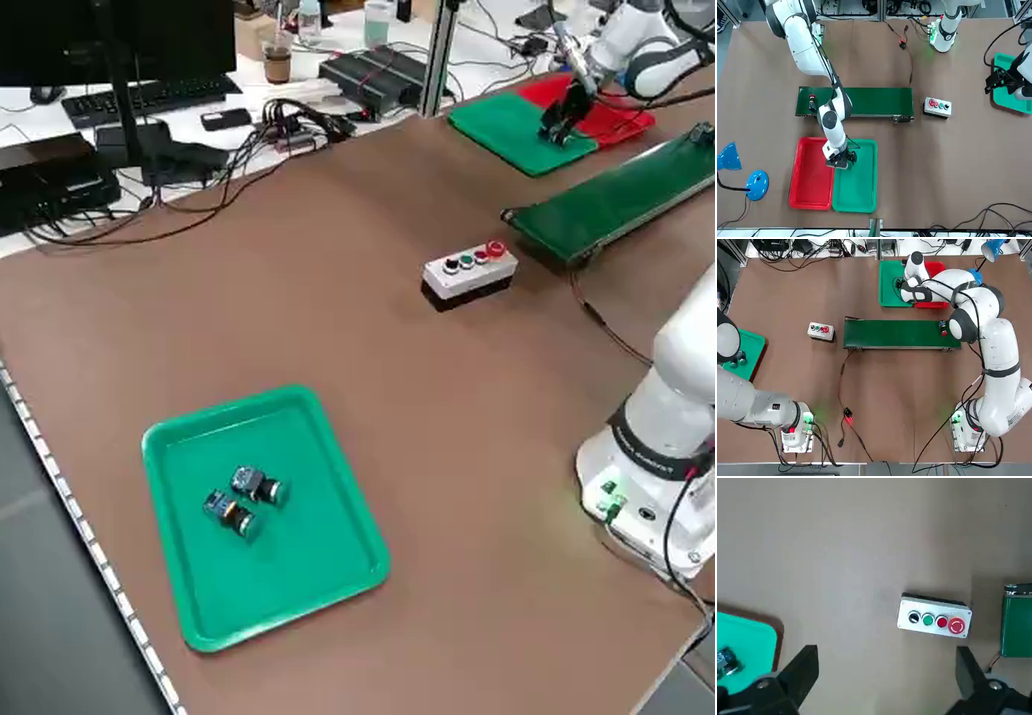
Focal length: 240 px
What's the distance from the claw tips to the control box seen at (934, 620) in cm?
=> Around 41 cm, I'd say.
